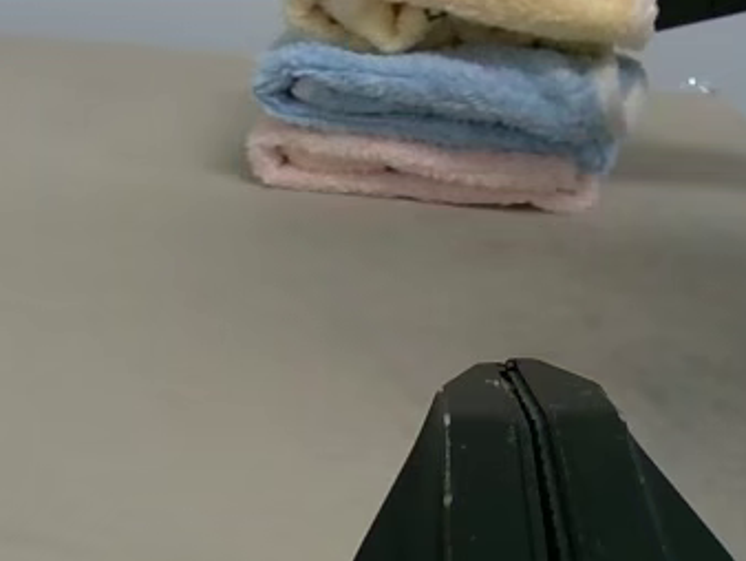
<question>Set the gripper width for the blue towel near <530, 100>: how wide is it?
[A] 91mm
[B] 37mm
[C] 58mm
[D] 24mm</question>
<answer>B</answer>
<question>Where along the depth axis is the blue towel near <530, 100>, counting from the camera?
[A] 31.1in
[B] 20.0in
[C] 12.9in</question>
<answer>C</answer>
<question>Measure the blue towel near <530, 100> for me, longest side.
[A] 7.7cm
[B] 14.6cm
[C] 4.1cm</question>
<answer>B</answer>
